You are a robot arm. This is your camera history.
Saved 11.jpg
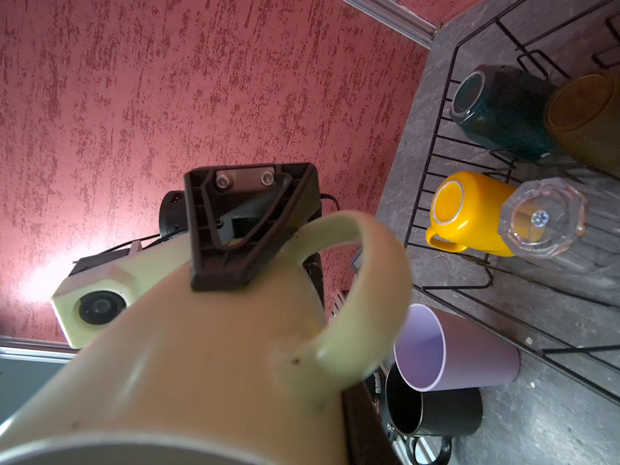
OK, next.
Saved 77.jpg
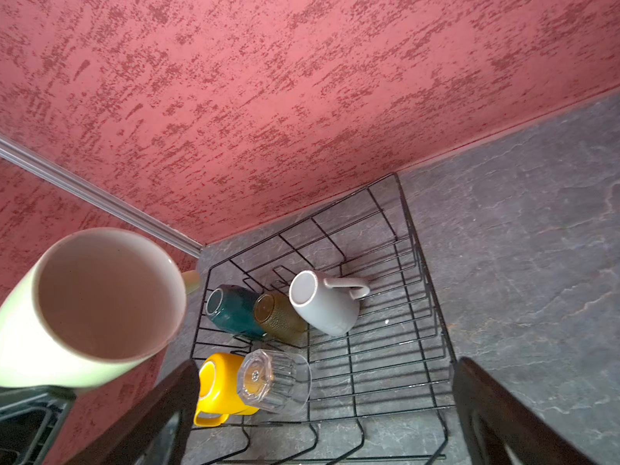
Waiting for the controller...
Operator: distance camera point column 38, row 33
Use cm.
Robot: roughly 42.3 cm
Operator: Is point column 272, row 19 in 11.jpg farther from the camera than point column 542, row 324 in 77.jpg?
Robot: yes
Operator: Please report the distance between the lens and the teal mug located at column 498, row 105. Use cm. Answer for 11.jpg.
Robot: roughly 26.4 cm
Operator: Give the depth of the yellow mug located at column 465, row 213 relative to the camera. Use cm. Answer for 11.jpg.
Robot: roughly 27.6 cm
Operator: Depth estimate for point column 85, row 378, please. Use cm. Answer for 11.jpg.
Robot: roughly 5.2 cm
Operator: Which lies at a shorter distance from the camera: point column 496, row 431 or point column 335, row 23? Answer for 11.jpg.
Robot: point column 496, row 431
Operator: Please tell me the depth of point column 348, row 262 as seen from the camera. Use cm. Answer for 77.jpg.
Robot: roughly 52.1 cm
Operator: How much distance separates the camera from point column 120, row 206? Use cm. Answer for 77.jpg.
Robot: roughly 78.5 cm
